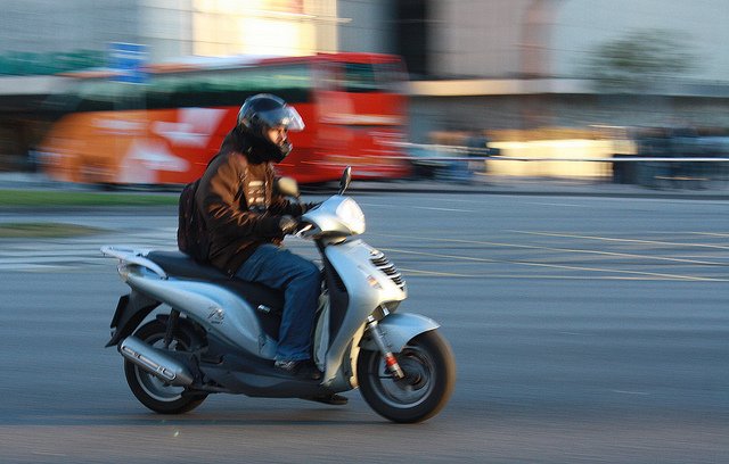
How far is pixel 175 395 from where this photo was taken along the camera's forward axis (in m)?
6.14

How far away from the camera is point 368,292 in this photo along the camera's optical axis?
5543 mm

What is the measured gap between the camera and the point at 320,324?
5.69 m

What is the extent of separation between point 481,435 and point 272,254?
1.21 metres

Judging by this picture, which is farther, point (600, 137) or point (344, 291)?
point (600, 137)

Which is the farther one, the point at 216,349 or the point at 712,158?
the point at 712,158

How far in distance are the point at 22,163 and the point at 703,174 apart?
26341mm

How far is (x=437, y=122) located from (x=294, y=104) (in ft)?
90.1

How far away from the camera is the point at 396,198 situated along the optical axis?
25.5 m

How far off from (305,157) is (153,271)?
20404mm

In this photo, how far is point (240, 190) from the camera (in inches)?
229

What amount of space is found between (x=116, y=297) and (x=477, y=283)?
3.27m

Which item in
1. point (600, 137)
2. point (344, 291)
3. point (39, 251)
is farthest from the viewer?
point (600, 137)

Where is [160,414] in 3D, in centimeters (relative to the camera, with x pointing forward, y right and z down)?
(614, -97, 87)

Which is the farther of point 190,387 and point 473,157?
point 473,157

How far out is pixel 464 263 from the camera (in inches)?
539

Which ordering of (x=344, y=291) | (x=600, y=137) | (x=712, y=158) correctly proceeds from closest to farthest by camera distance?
(x=344, y=291) < (x=712, y=158) < (x=600, y=137)

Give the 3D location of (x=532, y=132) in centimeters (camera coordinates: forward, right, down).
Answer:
(4403, 572, -339)

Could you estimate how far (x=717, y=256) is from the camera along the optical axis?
14.3 m

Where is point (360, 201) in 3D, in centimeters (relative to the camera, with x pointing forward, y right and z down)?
(2447, -8, -57)

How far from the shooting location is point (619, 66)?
4634 centimetres

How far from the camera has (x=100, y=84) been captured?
93.5 feet

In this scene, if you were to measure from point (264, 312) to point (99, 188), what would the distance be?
24.2 meters
